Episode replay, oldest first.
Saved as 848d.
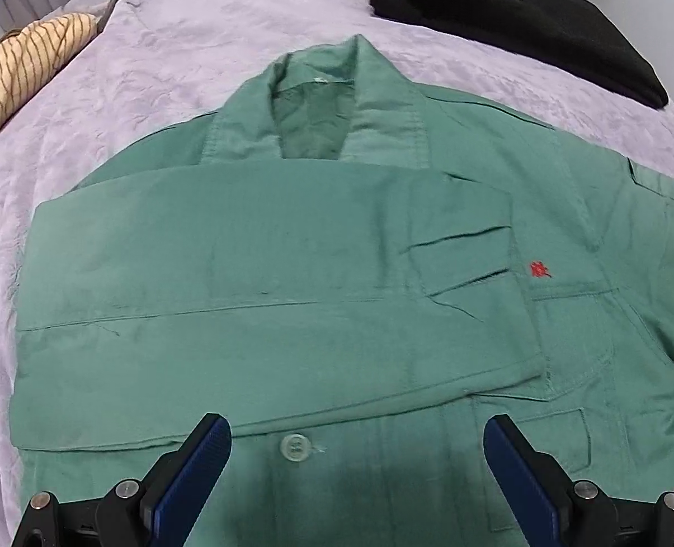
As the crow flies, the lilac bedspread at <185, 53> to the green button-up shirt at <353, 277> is 379 millimetres.
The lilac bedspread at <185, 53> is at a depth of 342 millimetres.
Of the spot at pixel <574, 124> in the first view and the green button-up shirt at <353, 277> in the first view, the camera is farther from the spot at pixel <574, 124> in the first view.
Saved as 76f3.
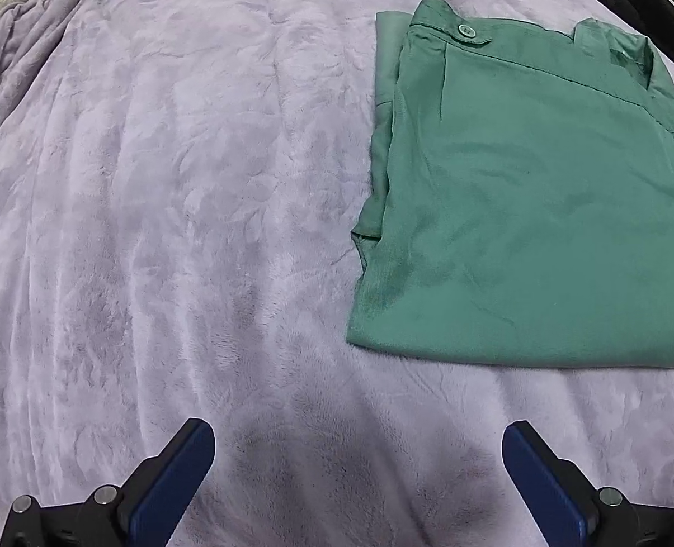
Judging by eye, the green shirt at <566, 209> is 217 millimetres from the camera.
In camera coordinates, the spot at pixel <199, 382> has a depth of 201 millimetres.
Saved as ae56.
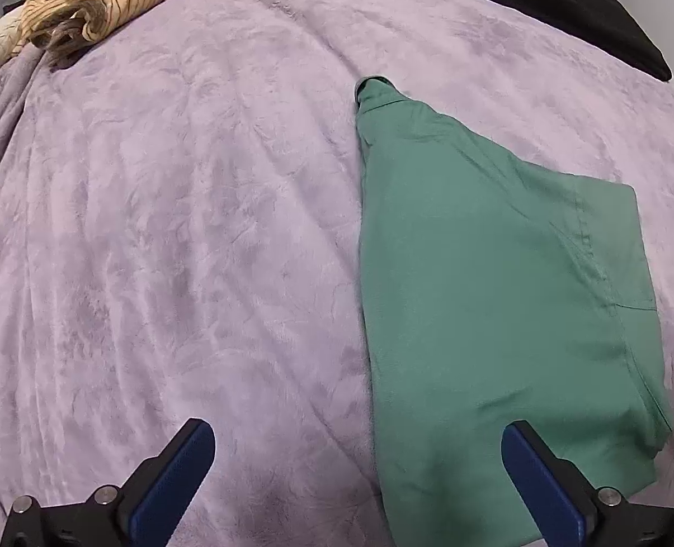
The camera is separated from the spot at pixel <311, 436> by 213 millimetres.
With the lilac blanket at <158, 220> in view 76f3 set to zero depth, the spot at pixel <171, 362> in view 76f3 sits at -34 millimetres.
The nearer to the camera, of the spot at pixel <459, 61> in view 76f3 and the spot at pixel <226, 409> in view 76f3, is the spot at pixel <226, 409> in view 76f3.
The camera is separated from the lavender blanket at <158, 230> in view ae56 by 294 millimetres.
